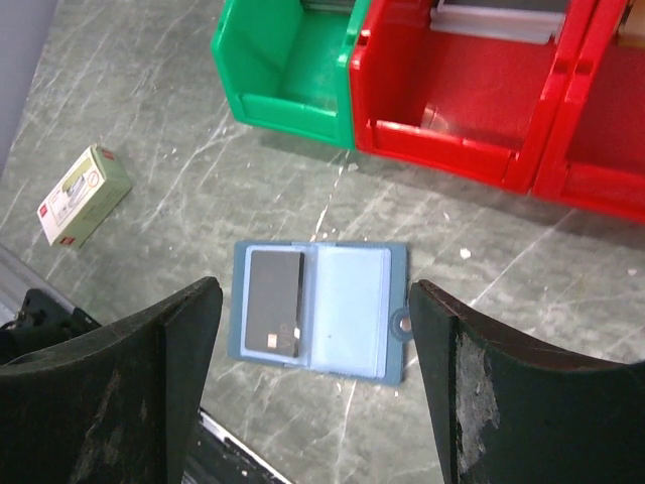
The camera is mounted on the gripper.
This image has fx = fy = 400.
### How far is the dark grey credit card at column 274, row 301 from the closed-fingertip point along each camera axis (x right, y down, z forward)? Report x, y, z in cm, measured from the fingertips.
(-4.3, 3.6, 18.3)

